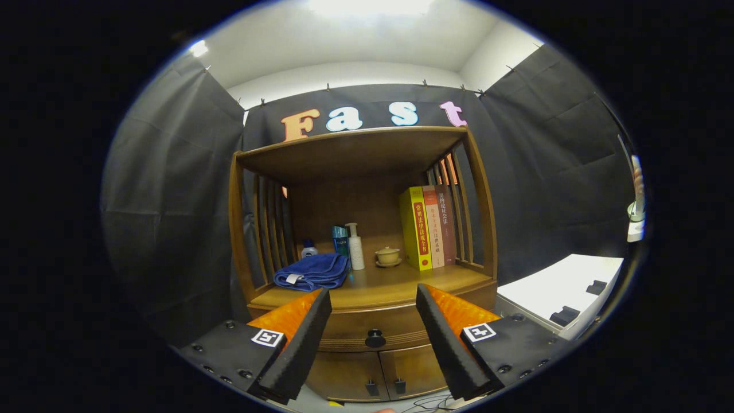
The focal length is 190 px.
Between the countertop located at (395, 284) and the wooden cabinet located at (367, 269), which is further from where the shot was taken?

the wooden cabinet

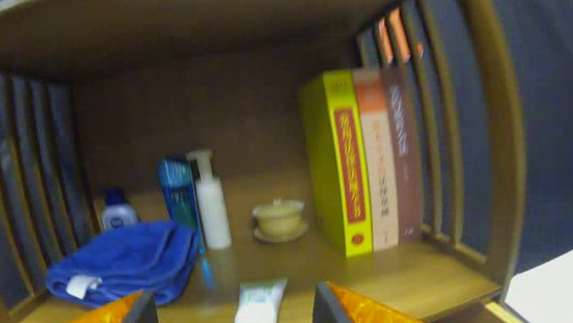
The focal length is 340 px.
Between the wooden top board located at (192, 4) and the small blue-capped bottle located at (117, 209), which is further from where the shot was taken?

the small blue-capped bottle

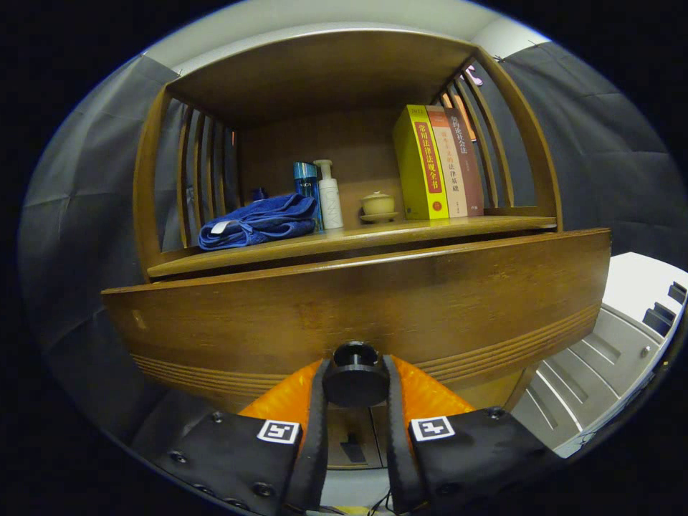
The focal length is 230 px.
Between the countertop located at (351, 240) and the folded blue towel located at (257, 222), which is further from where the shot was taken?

the folded blue towel

